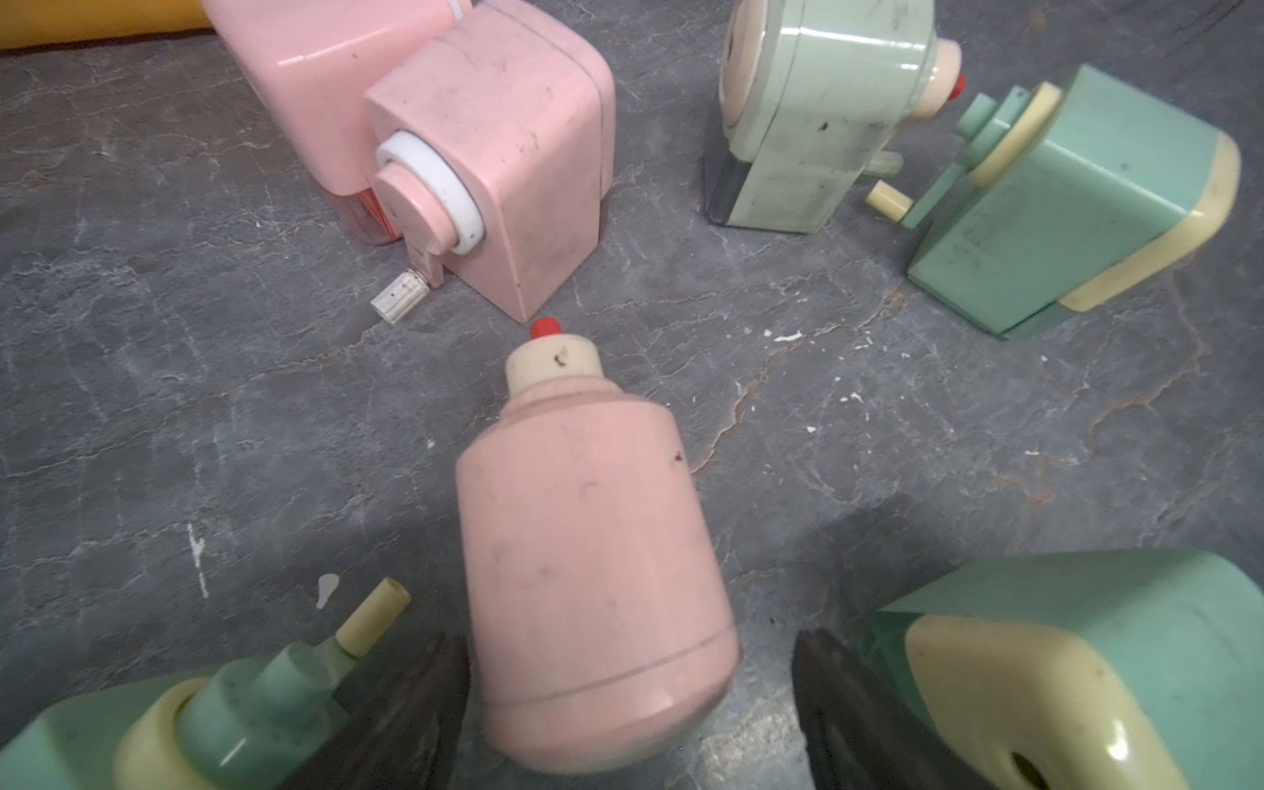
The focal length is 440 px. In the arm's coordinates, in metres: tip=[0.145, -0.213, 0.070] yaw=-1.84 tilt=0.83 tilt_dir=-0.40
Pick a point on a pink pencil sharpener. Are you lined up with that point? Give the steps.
Pink pencil sharpener: pixel (588, 580)
Going straight down, the gripper lands at: (628, 647)
Offset right in the image ≈ -0.010 m
Offset up in the image ≈ 0.013 m
Image right, in the arm's axes = (cos(yaw), sin(yaw)) = (cos(-1.84), sin(-1.84)) = (-0.266, -0.964)
Image up, in the arm's axes = (-sin(yaw), cos(yaw)) = (0.964, -0.266)
Move = offset right · image right + offset up · image up = -0.010 · (-0.266, -0.964) + 0.013 · (0.964, -0.266) = (0.015, 0.006) m
Goal = tip + move = (0.145, -0.213) + (0.015, 0.006) = (0.160, -0.207) m
Length of the move = √(0.015² + 0.006²) = 0.016 m
Lined up (within 0.02 m)? 0.016 < 0.02, so yes
